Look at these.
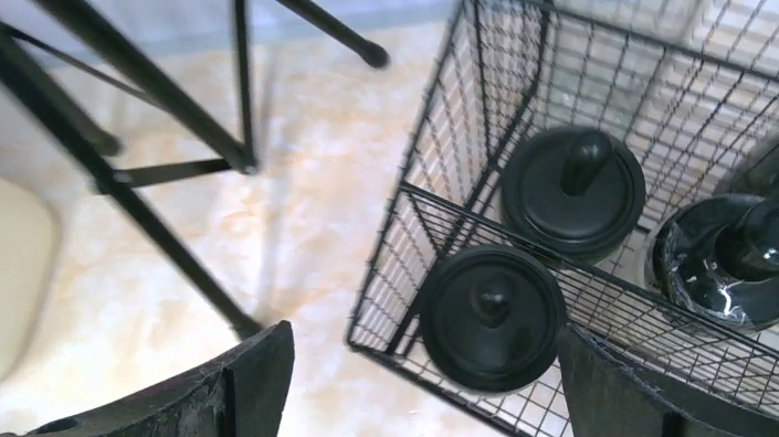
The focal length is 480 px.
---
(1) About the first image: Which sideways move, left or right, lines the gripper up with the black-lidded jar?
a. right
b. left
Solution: a
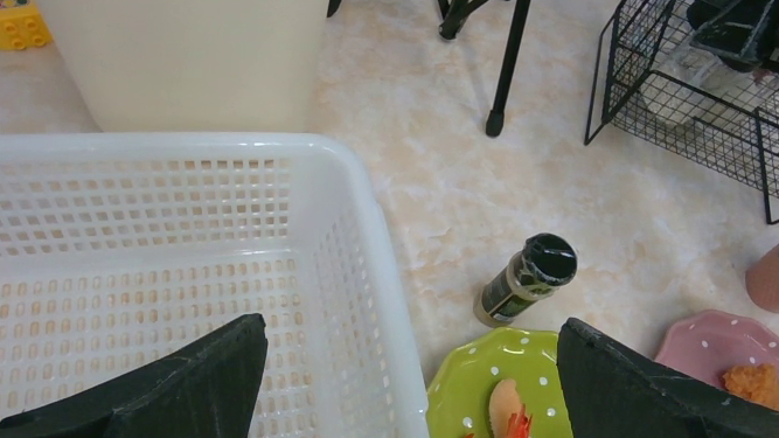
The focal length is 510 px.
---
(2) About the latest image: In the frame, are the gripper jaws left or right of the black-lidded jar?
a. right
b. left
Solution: b
